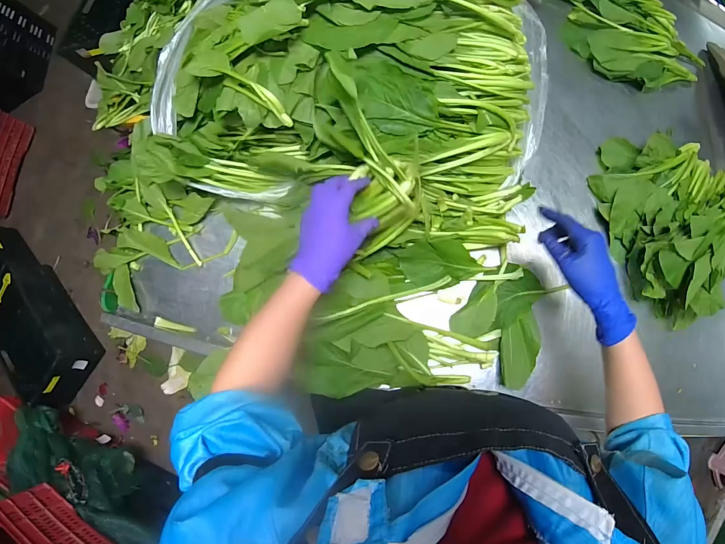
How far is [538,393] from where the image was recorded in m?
0.542

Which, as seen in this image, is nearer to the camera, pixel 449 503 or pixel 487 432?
pixel 449 503

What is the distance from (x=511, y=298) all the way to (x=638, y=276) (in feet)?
0.753

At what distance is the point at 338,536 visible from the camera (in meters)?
0.192

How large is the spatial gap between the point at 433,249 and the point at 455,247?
0.105ft

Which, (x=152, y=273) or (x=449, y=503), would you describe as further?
(x=152, y=273)

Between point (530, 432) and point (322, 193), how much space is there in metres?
0.333

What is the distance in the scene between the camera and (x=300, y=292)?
0.425m

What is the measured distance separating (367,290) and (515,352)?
0.238 m

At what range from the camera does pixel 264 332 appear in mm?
403

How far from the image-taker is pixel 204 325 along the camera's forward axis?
2.004 ft

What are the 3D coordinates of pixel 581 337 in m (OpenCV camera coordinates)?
(0.347, 0.098, 0.551)

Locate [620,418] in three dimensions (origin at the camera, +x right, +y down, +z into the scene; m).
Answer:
(0.301, 0.158, 0.361)

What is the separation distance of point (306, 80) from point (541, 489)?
0.510 metres

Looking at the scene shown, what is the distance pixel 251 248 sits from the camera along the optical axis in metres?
0.564

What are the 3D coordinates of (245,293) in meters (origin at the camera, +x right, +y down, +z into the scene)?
(-0.181, 0.033, 0.597)

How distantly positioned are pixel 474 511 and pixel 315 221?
13.34 inches

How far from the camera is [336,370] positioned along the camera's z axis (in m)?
0.528

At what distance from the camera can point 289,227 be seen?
1.783 ft

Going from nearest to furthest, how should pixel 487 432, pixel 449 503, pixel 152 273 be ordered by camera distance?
pixel 449 503 < pixel 487 432 < pixel 152 273

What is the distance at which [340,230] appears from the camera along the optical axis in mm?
443

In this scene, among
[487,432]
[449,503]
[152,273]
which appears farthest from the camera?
[152,273]
